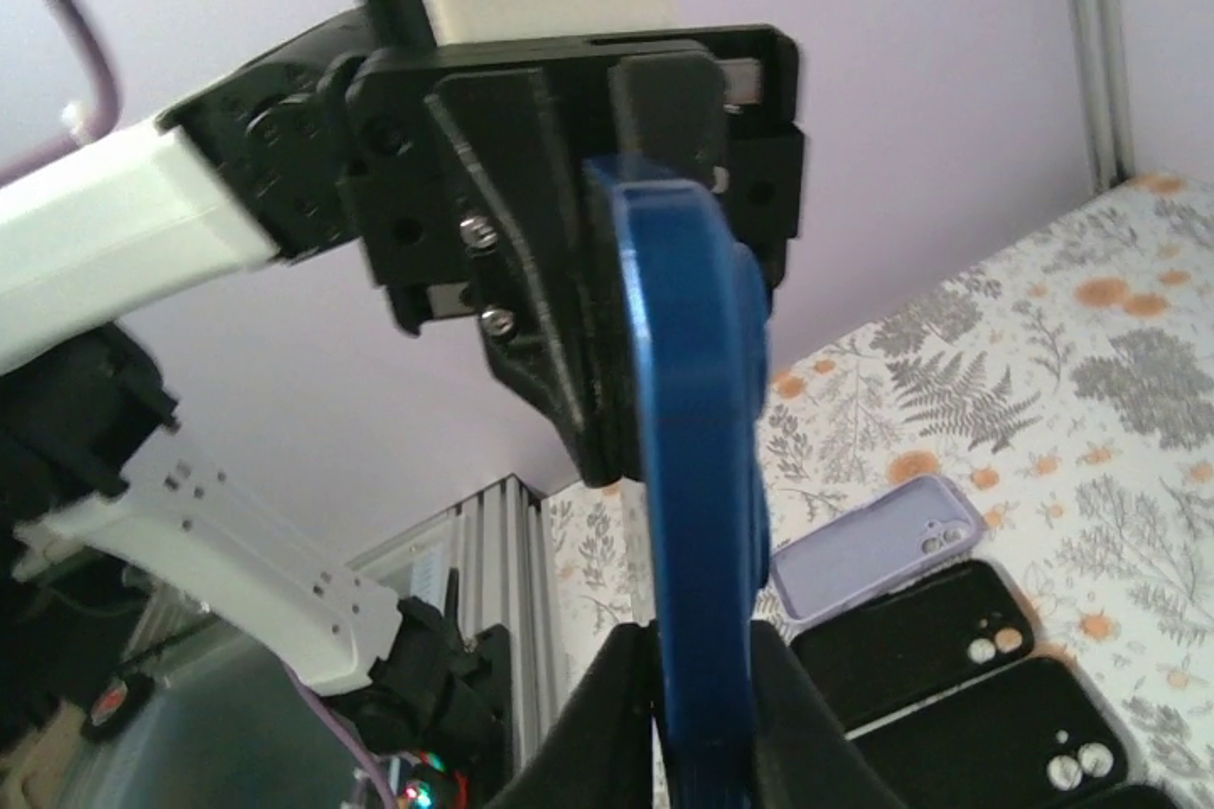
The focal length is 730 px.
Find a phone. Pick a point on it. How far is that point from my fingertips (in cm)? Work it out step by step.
Where the fingertips would meet: pixel (707, 668), depth ≈ 9.5 cm
Phone: pixel (934, 632), depth ≈ 47.2 cm
Ahead = object depth - fingertip depth = 47.2 - 9.5 = 37.7 cm
Right of the fingertips ≈ 15.7 cm
Down from the fingertips ≈ 11.1 cm
Straight-line distance = √(ahead² + right² + down²) = √(37.7² + 15.7² + 11.1²) = 42.3 cm
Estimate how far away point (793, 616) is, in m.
0.528
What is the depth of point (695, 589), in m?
0.061
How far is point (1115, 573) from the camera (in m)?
0.453
